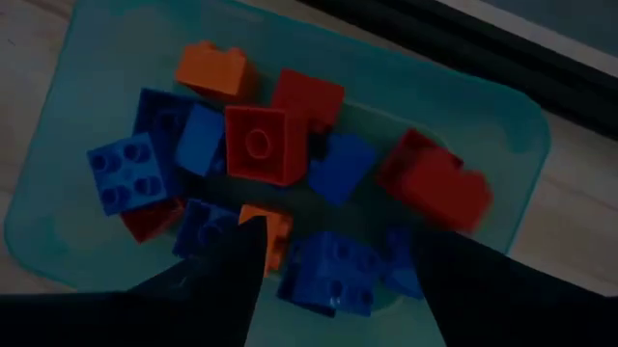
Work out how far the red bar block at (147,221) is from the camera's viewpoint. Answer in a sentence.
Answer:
It's 159 millimetres away.
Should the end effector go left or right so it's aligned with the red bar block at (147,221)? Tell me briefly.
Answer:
left
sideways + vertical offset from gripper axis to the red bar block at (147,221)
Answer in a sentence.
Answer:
Move 94 millimetres to the left and 22 millimetres down.
